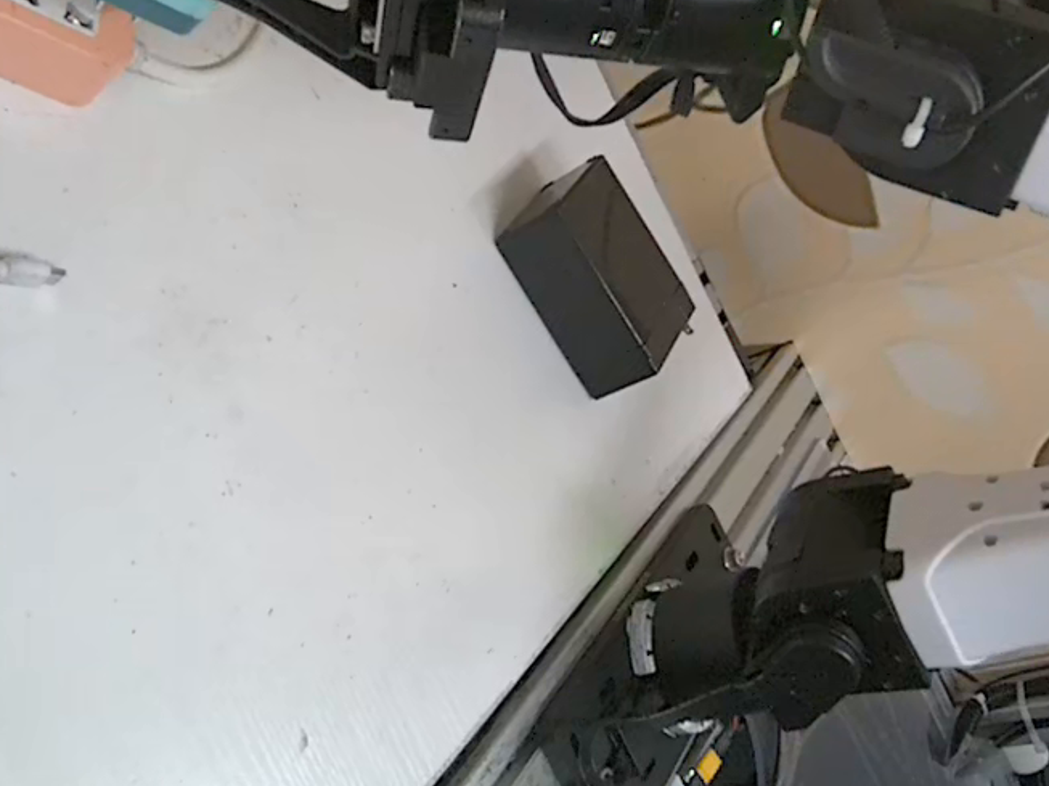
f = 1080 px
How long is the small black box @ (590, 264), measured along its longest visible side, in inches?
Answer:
Based on the photo, the length of the small black box @ (590, 264) is estimated at 4.2 inches.
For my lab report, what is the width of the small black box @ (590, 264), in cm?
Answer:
The real width of the small black box @ (590, 264) is roughly 7.4 centimeters.
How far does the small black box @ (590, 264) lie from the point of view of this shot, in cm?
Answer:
The small black box @ (590, 264) lies at roughly 54.8 centimeters from the camera.
